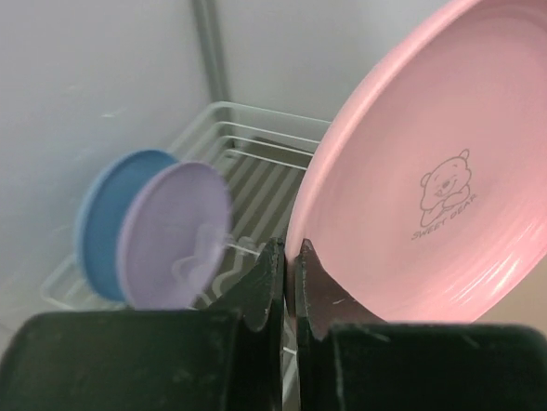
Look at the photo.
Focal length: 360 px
Query: the depth at the surface at x=431, y=61?
Result: Roughly 12.6 cm.
Query: Give the depth of the surface at x=498, y=131 relative to the camera.
Result: It's roughly 17.0 cm from the lens.
Query: Between the surface at x=8, y=239 and the surface at x=389, y=178, which is further from where the shot was taken?
Result: The surface at x=8, y=239 is more distant.
Query: In this picture, how far from the camera is the surface at x=181, y=170?
Result: 43.7 cm from the camera.
